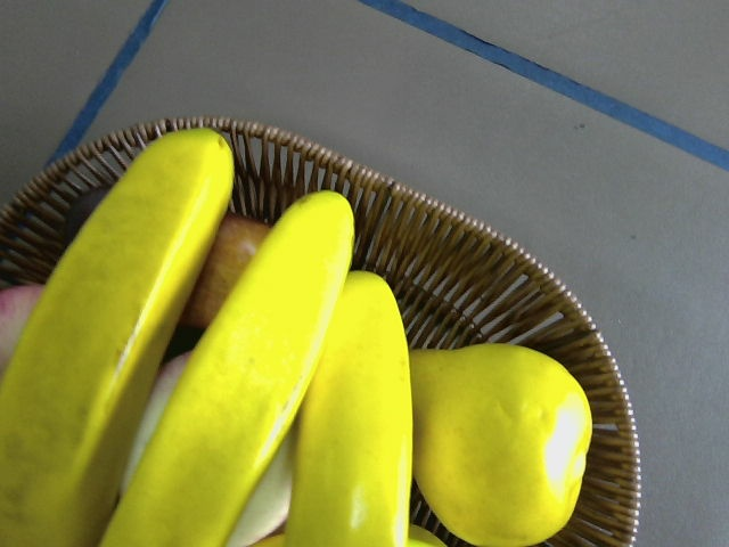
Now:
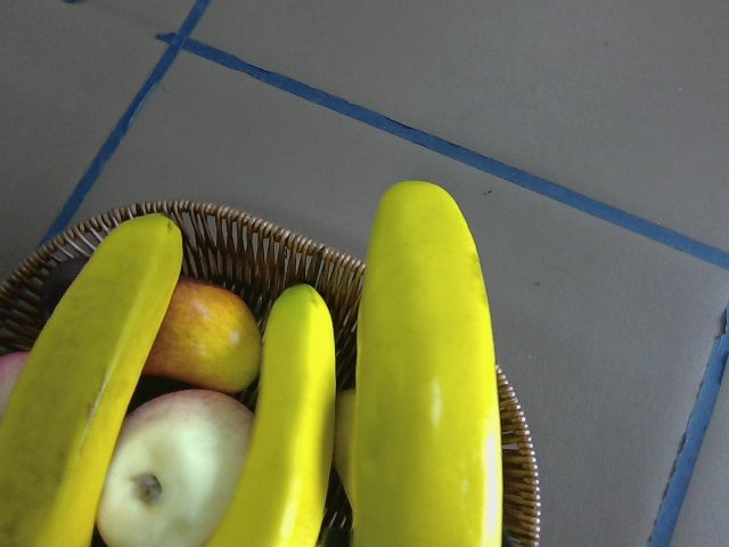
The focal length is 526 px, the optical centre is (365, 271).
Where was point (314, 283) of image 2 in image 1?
[376, 225]
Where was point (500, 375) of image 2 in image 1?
[601, 344]
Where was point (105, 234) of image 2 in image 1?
[127, 153]
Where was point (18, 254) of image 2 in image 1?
[22, 174]
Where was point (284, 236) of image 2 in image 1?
[346, 167]
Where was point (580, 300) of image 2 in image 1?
[681, 259]
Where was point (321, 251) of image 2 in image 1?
[391, 187]
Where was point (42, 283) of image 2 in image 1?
[52, 209]
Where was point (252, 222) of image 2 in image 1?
[307, 148]
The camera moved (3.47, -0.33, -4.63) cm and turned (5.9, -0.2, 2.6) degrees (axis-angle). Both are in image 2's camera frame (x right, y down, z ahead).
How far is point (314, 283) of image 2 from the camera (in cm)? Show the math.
In image 1: (376, 225)
Lens distortion: small
Without the rotation = (376, 225) rotated by (-5.9, 0.2, -2.6) degrees = (377, 279)
Parallax in x = 377 − 314 = 63 px
Pixels from centre = 377 − 365 = 12 px
Depth = (focal length × move right − pixels from centre × move ahead) / parallax = (526 × 3.47 − 12 × (-4.63)) / 63 = (1825.22 − (-55.56)) / 63 = 1880.78 / 63 = 29.9 cm
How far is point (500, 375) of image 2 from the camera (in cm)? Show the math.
In image 1: (601, 344)
Lens distortion: small
Without the rotation = (601, 344) rotated by (-5.9, 0.2, -2.6) degrees = (612, 389)
Parallax in x = 612 − 500 = 112 px
Pixels from centre = 612 − 365 = 247 px
Depth = (focal length × move right − pixels from centre × move ahead) / parallax = (526 × 3.47 − 247 × (-4.63)) / 112 = (1825.22 − (-1143.61)) / 112 = 2968.83 / 112 = 26.5 cm
